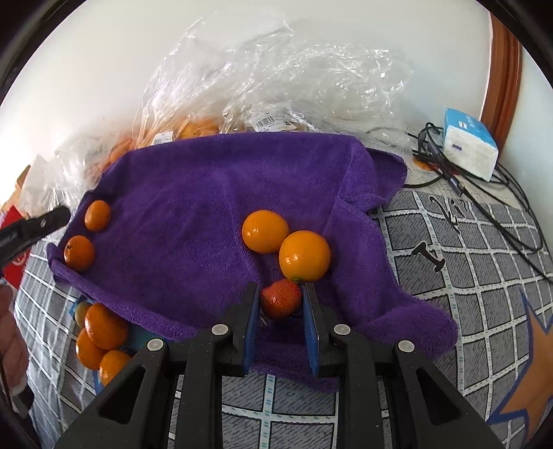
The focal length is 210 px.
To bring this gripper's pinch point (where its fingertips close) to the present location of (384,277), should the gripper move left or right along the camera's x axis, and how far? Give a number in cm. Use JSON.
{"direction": "right", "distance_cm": 5.7}

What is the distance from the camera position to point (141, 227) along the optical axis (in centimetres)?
19.0

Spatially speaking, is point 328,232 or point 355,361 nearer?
point 355,361

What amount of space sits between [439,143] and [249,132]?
0.304m

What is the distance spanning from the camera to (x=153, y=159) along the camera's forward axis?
0.241 metres

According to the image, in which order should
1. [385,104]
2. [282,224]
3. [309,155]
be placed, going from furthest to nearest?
[385,104]
[309,155]
[282,224]

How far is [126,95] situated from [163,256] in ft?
1.301

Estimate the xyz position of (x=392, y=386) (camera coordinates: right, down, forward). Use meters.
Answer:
(0.039, 0.053, 0.053)

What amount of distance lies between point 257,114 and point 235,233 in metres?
0.166

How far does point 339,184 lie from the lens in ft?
0.621

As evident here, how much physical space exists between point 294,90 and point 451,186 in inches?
9.40

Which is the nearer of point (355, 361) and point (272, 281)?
point (355, 361)

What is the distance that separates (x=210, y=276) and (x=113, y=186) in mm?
220

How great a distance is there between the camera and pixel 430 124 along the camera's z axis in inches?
10.68

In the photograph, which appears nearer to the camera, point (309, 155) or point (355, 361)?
point (355, 361)

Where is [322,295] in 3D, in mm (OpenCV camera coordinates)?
(27, 39, 132)

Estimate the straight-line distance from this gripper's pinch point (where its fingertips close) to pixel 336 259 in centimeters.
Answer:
4.2

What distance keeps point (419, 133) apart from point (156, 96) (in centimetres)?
44.1

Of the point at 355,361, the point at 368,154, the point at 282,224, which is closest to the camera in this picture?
the point at 355,361

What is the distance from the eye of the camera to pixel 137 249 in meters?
0.172

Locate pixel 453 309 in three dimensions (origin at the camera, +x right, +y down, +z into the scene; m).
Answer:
(0.120, 0.052, 0.105)

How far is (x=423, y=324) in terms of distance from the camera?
3.12 inches

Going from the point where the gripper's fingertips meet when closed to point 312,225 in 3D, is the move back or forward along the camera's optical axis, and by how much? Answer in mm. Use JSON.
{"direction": "forward", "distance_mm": 39}

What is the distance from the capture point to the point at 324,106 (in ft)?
0.830

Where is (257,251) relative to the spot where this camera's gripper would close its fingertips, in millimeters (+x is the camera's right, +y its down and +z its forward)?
(-18, -25, 20)

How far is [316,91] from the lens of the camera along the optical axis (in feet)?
0.795

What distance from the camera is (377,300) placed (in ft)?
0.321
